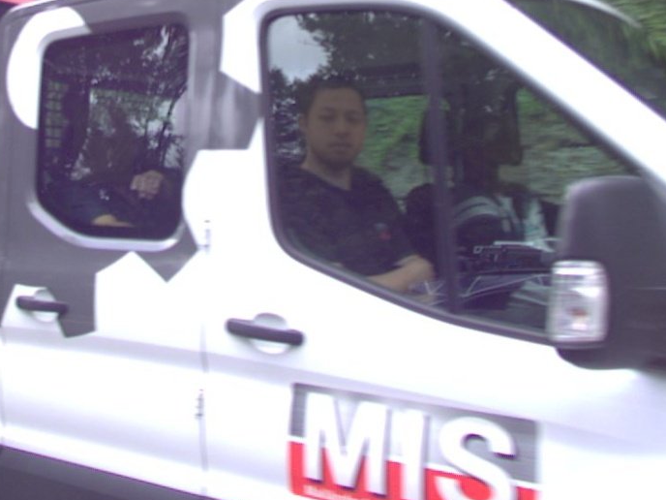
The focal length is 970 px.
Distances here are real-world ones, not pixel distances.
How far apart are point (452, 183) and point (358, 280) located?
1.70 m

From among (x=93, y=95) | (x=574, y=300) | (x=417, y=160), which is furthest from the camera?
(x=417, y=160)

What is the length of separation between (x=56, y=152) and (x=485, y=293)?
140cm

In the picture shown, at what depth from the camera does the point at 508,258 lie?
3380 millimetres

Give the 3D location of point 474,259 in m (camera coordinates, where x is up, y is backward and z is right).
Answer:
(-0.02, -2.81, 0.38)

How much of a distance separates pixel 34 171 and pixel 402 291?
128 cm

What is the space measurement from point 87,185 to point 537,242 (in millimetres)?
1816

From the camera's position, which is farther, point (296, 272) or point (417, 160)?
point (417, 160)

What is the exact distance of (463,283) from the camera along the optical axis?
2.57 meters

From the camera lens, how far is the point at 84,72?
290cm

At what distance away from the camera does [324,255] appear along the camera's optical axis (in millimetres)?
2568

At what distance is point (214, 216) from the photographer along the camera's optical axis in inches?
103

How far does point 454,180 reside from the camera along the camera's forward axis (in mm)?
4135

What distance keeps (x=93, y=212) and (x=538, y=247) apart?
61.9 inches

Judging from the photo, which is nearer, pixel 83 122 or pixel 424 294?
pixel 424 294

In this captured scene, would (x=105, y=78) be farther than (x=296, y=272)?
Yes

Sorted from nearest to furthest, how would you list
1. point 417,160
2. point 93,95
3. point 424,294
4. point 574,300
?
point 424,294, point 574,300, point 93,95, point 417,160

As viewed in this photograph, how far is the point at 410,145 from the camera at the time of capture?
4.20 metres

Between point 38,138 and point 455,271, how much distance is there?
1.31 meters

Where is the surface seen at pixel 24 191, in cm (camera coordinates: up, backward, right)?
(17, -289, -95)

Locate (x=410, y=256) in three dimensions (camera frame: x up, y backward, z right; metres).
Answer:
(-0.01, -2.70, 0.20)

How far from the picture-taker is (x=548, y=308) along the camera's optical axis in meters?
2.56

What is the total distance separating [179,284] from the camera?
4.06m
